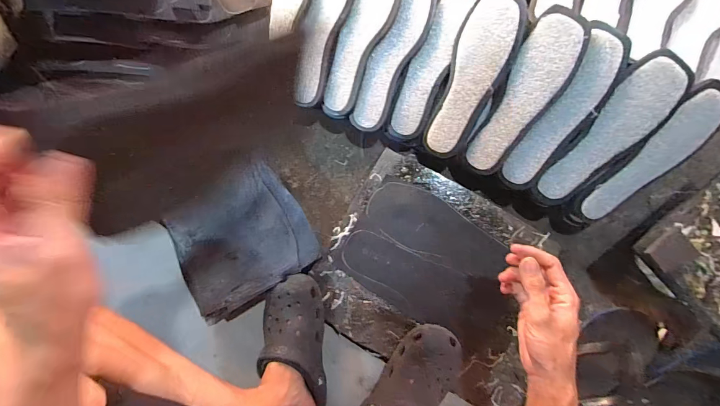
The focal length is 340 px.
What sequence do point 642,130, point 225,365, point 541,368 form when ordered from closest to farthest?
point 541,368 < point 642,130 < point 225,365

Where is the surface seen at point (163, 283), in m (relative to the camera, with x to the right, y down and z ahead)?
(-0.356, 0.145, 0.619)

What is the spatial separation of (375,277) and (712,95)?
1.767ft

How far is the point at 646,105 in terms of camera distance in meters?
0.481

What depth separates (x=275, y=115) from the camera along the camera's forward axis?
0.647 meters

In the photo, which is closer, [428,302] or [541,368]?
[541,368]

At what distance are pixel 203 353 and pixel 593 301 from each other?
675 mm

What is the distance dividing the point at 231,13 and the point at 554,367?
71.8 centimetres

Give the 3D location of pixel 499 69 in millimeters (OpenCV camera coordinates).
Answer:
(206, -198, 513)

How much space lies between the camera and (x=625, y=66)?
47.3 cm

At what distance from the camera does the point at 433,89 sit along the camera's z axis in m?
0.559

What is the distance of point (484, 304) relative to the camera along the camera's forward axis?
560 millimetres

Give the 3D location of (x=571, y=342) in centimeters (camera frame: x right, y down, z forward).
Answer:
(23.6, 15.6, 38.6)

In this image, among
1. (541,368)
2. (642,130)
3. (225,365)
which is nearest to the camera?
(541,368)

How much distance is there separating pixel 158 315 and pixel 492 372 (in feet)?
1.952

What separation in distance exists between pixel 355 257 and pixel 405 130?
0.756ft

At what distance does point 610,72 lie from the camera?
1.556ft

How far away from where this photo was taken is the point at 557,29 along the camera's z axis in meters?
0.476

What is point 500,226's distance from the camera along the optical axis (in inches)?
22.32

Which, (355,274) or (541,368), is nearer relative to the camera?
(541,368)

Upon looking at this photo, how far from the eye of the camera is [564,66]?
0.483 meters

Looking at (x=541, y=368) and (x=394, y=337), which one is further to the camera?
(x=394, y=337)

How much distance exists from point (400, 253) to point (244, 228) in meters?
0.258
